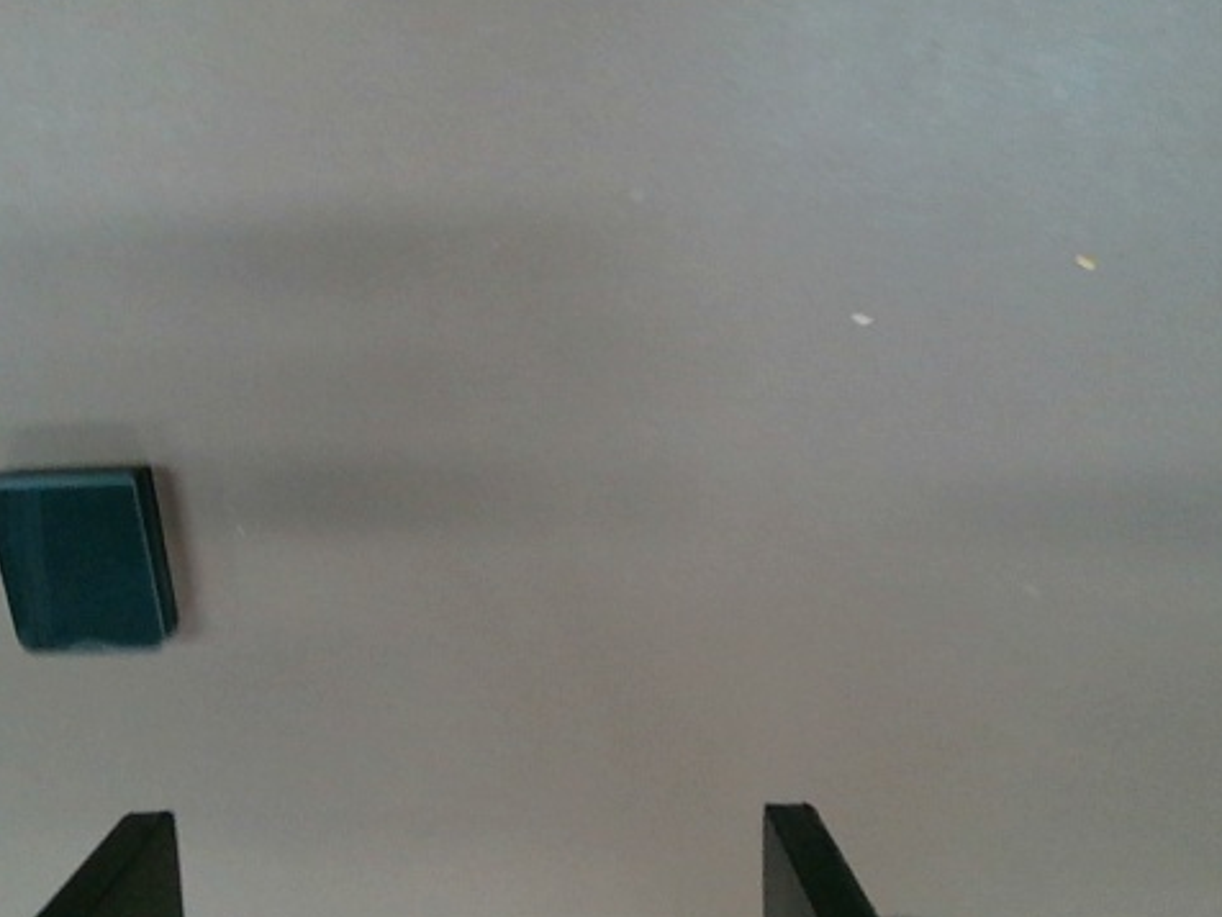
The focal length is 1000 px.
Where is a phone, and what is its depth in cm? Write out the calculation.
Location: (83, 561)
Opposite edges: (65, 468), (97, 647)
Size in the image = √((97 - 65)² + (647 - 468)²) = 182 px
True size ≈ 8.2 cm
Distance from the camera = focal length · true size / size in the image = 1000 · 8.2 / 182 = 45.1 cm
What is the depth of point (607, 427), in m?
0.406
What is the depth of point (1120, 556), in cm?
40.3
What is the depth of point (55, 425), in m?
0.428
